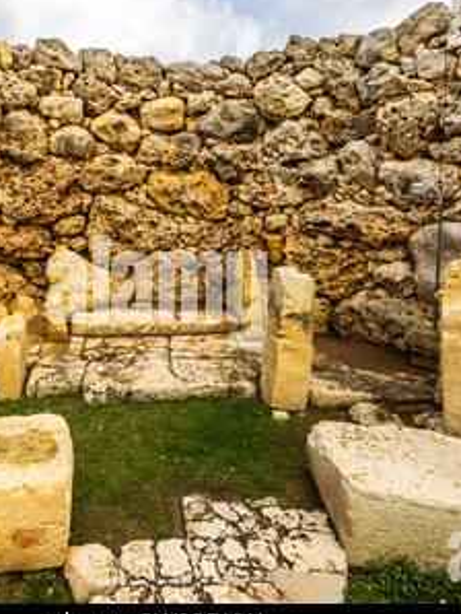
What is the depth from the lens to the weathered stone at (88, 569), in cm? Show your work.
Edges: (86, 543), (86, 602)
Actual size across the view ≈ 29.4 cm
Apparent size = 602 − 543 = 59 px
Focal length ≈ 500 px
Distance = focal length × actual size / apparent size = 500 × 29.4 / 59 = 249.2 cm
